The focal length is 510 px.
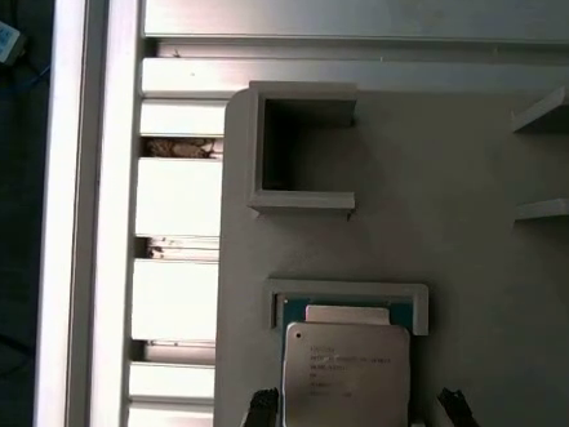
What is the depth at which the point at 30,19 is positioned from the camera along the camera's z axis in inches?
42.59

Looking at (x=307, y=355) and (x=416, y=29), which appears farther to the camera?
(x=416, y=29)

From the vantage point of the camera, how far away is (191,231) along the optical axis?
200 millimetres

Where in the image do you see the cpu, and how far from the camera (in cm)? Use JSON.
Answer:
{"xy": [347, 378], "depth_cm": 17.1}

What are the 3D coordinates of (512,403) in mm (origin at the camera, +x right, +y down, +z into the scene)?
(83, 69, 182)

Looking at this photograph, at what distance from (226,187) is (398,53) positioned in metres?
0.084

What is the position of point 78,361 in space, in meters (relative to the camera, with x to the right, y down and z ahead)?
(-0.080, 0.058, 0.200)

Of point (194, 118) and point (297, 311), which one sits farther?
point (194, 118)

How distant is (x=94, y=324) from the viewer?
0.659 ft

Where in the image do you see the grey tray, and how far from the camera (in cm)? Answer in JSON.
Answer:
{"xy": [505, 266], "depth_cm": 18.4}

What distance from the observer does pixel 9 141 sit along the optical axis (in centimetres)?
107.7

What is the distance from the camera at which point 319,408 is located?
171 millimetres

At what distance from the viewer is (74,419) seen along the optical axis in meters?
0.198

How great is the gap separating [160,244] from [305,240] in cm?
5.8

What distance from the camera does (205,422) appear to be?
19.7cm

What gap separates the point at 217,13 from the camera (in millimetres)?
202

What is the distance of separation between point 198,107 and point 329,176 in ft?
0.194

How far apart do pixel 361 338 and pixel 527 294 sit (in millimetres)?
64
